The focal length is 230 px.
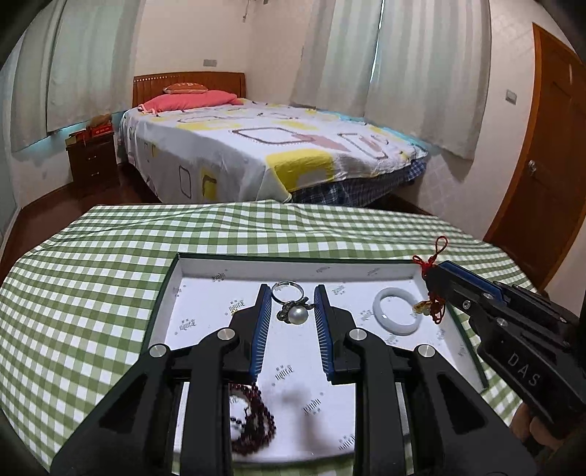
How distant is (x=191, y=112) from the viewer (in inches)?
50.03

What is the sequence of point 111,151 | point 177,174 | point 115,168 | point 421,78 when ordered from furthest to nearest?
point 115,168, point 111,151, point 421,78, point 177,174

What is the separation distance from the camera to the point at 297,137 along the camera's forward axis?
0.674m

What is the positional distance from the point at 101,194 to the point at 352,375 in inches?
80.87

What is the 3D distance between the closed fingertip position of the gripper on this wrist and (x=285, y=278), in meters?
0.143

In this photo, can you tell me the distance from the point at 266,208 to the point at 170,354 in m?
0.368

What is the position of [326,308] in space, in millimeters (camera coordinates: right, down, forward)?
(15, 32, 97)

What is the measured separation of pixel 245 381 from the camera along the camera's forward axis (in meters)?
0.065

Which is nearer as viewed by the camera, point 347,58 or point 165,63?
point 347,58

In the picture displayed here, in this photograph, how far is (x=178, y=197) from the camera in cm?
80.7

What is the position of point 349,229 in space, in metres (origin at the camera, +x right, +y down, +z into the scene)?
(0.110, -0.014, 0.432)

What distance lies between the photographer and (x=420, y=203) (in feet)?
5.115

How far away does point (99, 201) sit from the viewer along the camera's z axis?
4.083 ft

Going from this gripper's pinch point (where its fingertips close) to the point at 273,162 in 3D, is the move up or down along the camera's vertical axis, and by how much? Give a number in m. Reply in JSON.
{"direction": "up", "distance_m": 0.189}

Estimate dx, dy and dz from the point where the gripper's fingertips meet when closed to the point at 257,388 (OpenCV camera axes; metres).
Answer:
(-0.028, 0.087, 0.020)

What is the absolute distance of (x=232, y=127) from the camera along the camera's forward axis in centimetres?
71.5

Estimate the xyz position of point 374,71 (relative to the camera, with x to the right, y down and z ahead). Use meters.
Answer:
(0.636, -1.288, 1.339)

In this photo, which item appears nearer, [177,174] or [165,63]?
[177,174]

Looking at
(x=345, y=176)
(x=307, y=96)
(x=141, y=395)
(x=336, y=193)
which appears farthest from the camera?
(x=307, y=96)

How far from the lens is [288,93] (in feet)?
6.501

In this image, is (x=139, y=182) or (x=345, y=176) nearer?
(x=345, y=176)

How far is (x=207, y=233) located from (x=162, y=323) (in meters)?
0.166

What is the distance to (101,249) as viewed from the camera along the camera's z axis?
26.0cm

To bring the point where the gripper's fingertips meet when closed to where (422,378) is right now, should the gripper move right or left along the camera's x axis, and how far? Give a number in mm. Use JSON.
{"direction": "right", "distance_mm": 41}

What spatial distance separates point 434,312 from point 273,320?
15.8 centimetres

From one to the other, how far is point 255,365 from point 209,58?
2834 millimetres

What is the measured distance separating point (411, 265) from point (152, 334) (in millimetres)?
326
